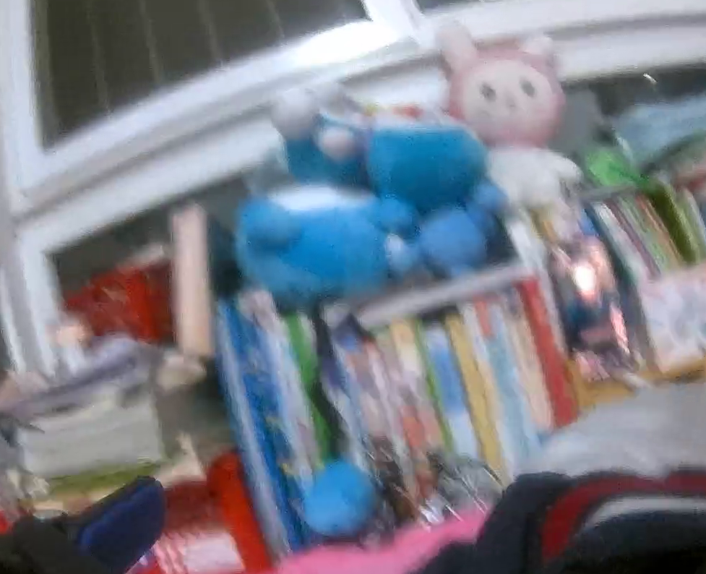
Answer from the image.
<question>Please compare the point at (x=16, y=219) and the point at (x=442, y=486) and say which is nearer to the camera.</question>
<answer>point at (x=442, y=486)</answer>
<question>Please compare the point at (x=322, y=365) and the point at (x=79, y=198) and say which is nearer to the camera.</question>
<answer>point at (x=322, y=365)</answer>
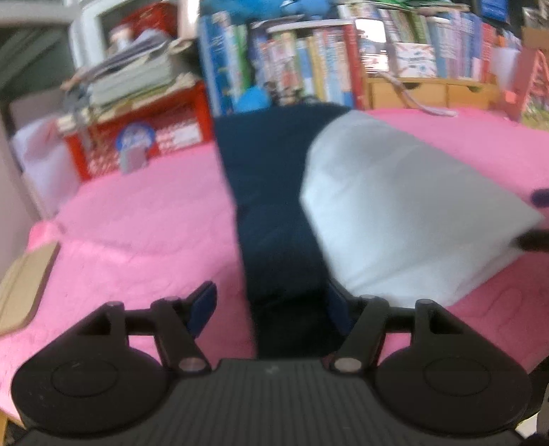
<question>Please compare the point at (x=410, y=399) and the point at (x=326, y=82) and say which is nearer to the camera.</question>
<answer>point at (x=410, y=399)</answer>
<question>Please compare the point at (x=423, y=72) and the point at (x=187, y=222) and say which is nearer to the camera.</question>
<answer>point at (x=187, y=222)</answer>
